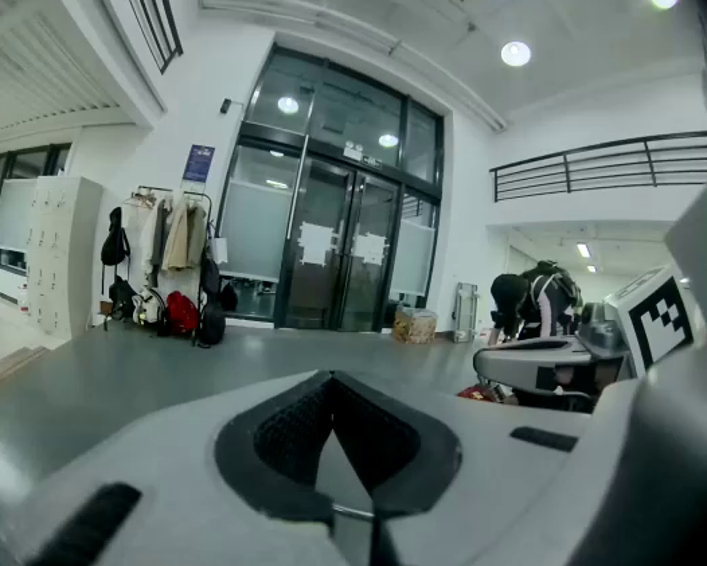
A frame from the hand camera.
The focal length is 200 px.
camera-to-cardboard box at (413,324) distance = 3.17 m.
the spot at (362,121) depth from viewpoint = 2.95 m.
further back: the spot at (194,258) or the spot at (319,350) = The spot at (319,350).
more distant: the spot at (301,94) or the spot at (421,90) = The spot at (421,90).
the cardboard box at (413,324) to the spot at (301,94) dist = 4.11 m.
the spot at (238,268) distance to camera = 2.48 m.
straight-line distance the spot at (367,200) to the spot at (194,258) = 2.57 m.
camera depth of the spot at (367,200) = 3.12 m.
